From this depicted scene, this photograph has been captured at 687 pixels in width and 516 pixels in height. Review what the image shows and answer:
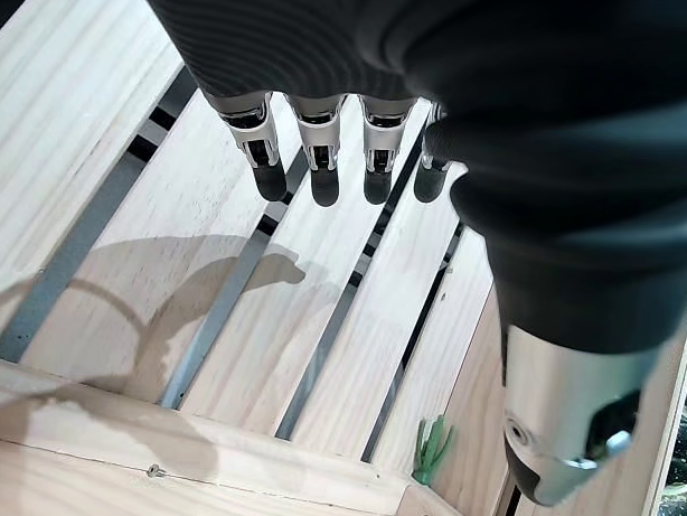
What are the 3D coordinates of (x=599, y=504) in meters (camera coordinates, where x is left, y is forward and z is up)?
(-0.143, 0.186, -0.138)

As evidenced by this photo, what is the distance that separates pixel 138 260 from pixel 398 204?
0.164 metres

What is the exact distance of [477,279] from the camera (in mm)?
291

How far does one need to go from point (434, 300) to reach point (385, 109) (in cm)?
17.4

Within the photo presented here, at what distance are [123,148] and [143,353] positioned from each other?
0.332 feet

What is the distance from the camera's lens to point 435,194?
0.170m

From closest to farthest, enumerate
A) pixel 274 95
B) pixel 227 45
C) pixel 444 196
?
pixel 227 45, pixel 274 95, pixel 444 196

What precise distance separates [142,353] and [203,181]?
93mm

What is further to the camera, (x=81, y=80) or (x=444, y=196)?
(x=444, y=196)

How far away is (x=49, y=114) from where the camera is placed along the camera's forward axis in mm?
160

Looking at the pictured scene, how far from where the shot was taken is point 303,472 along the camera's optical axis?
20.8cm

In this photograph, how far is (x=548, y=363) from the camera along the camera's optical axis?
0.052m

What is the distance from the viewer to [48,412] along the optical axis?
0.149 meters

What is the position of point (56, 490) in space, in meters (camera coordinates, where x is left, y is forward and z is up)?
(0.114, 0.137, -0.093)

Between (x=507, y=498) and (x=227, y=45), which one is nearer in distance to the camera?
(x=227, y=45)

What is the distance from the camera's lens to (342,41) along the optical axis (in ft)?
0.231

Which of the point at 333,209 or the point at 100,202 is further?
the point at 333,209

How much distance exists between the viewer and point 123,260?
0.574 feet

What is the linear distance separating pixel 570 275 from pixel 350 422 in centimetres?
22.8

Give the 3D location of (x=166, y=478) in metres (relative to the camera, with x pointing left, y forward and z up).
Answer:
(0.086, 0.168, -0.107)

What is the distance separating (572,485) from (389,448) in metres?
0.218

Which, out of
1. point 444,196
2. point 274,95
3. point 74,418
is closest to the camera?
point 74,418

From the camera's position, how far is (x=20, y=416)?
14.4 centimetres
